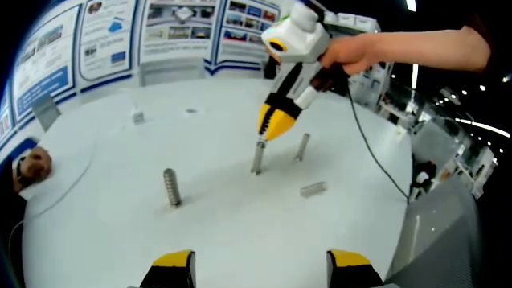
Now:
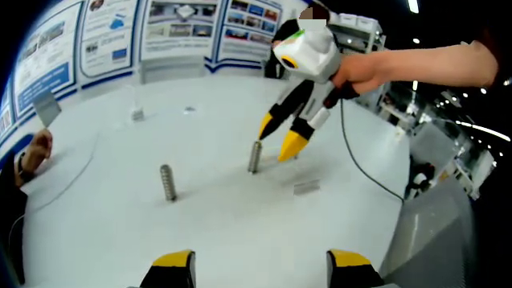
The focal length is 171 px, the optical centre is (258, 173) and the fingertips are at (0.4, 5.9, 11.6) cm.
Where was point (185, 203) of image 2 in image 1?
[189, 207]
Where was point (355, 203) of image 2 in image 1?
[360, 203]
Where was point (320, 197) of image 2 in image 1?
[324, 198]
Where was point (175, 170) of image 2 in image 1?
[179, 174]
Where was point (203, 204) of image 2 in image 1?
[208, 208]
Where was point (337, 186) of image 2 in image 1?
[342, 186]
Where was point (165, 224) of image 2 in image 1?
[169, 230]
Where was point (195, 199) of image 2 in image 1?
[199, 203]
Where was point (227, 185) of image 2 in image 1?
[231, 188]
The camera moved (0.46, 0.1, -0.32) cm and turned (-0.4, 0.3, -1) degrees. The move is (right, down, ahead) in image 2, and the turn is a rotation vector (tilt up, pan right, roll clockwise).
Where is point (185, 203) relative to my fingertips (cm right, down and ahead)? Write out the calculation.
Same point in image 1: (189, 207)
Lens distortion: small
With the camera's turn undone = (189, 207) rotated by (0.4, -0.3, 1) degrees = (187, 205)
Shift in x = 187 - 185 = 2 px, too small to triangulate
Estimated depth ≈ 21.9 cm
Right of the camera ≈ -10.2 cm
Down from the camera ≈ 4.2 cm
From the fingertips = (right, down, depth) - fingertips = (-10.2, 4.2, 21.9) - (0.4, 5.9, 11.6) = (-10.6, -1.7, 10.3) cm
Would the fingertips close on that exact spot? no
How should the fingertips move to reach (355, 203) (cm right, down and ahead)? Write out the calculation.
Same point in image 1: (360, 203)
Lens distortion: too large to triangulate
Estimated depth ≈ 28.2 cm
Right of the camera ≈ 18.3 cm
Down from the camera ≈ 5.7 cm
From the fingertips = (right, down, depth) - fingertips = (18.3, 5.7, 28.2) - (0.4, 5.9, 11.6) = (17.9, -0.2, 16.6) cm
Would the fingertips close on that exact spot? no
